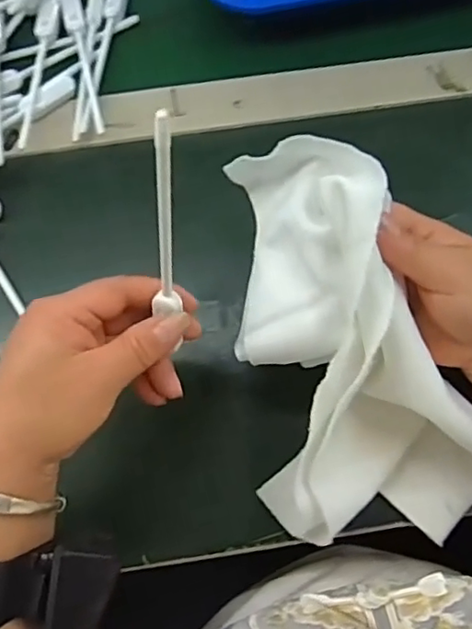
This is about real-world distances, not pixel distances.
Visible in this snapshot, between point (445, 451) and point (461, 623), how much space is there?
0.379ft

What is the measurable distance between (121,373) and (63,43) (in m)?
0.301

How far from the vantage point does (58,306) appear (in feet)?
0.959

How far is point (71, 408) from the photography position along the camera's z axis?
0.280m

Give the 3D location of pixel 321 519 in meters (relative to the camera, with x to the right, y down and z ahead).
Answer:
(0.051, 0.120, 0.333)

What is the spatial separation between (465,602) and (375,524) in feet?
0.273

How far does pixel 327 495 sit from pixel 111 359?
0.147m

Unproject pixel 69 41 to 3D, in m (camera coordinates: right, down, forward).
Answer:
(-0.122, -0.202, 0.473)

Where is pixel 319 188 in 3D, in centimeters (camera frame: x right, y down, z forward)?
(4.6, -6.6, 31.8)

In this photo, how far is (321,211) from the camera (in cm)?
31.7

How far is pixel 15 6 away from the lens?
46.2cm

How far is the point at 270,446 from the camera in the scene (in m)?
0.419

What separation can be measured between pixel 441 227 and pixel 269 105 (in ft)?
0.605

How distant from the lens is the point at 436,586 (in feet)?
0.960

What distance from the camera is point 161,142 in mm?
240

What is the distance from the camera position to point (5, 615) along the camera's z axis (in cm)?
29.0

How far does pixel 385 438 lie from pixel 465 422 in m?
0.058

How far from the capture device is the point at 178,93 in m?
0.460
